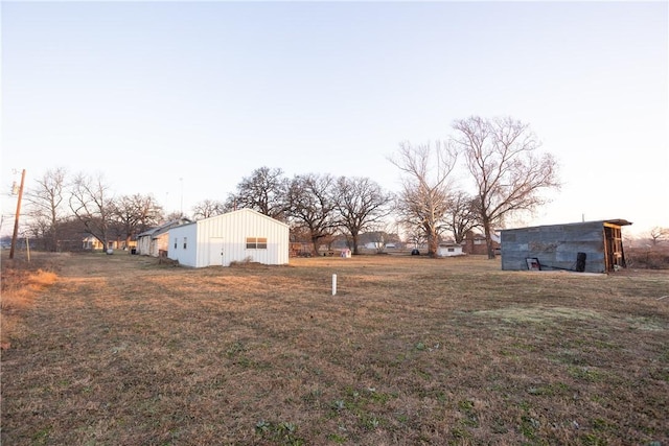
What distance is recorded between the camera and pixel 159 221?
56.3 meters

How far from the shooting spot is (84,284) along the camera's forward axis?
12727mm

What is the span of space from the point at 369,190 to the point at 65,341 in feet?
143

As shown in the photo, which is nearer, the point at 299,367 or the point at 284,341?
the point at 299,367

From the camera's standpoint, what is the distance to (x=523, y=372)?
4031mm

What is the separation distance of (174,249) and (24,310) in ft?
61.0

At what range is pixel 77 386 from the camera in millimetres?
3754

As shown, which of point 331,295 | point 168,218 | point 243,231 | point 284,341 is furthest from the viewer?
point 168,218

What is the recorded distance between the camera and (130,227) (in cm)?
5397

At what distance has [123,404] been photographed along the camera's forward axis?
3.34 meters

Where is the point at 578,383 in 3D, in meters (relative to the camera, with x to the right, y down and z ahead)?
(2.71, 1.79, 3.69)

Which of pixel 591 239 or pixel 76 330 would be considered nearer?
pixel 76 330

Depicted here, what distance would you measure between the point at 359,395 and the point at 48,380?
12.1ft

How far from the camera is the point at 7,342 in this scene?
5.36m

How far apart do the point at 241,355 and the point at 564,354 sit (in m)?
4.55

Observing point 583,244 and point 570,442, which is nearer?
point 570,442

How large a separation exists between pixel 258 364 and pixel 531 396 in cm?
321

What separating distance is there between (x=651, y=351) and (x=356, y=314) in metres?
4.82

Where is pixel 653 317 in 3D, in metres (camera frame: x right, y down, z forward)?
(6.44, 1.90, 6.70)

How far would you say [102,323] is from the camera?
669 centimetres

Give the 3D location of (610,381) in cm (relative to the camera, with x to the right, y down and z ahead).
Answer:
(310, 178, 372)

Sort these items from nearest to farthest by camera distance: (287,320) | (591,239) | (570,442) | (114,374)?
(570,442) < (114,374) < (287,320) < (591,239)

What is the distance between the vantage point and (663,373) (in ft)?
12.9
